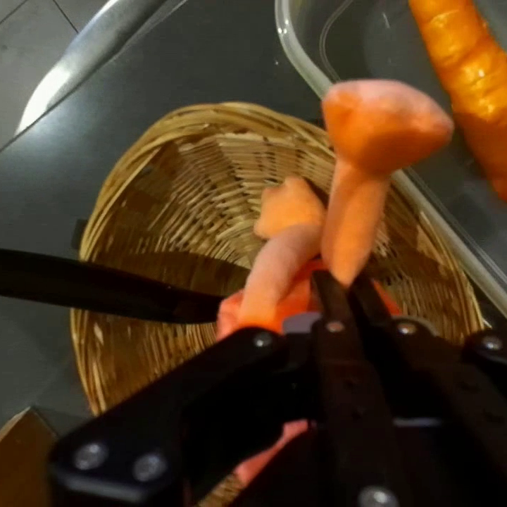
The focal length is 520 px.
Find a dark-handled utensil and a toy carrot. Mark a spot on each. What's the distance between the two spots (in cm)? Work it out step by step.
Dark-handled utensil: at (45, 277), depth ≈ 20.6 cm
Toy carrot: at (503, 134), depth ≈ 21.5 cm
Difference across the image ≈ 19.6 cm
Depth difference = 21.5 − 20.6 = 0.9 cm
Straight-line distance = √(difference across the image² + depth difference²) = √(19.6² + 0.9²) = 19.6 cm
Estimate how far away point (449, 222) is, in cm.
25.7
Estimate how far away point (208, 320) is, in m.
0.246
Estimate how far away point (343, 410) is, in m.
0.090
